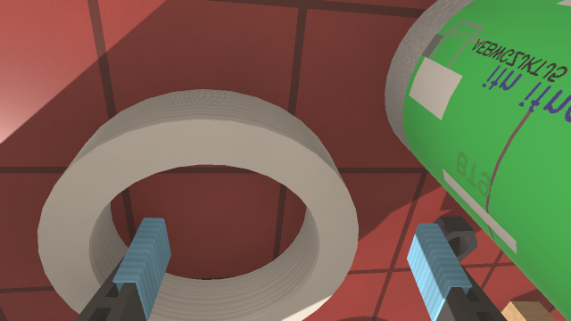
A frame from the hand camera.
Euclidean the nut seen at x=458, y=229–pixel x=377, y=28 (cm): 9.4
Euclidean pixel x=186, y=53–pixel x=241, y=265 (cm): 9.5
Euclidean pixel x=382, y=218–pixel x=271, y=64 (cm): 8.5
Euclidean pixel x=251, y=5–pixel x=179, y=50 (cm): 2.5
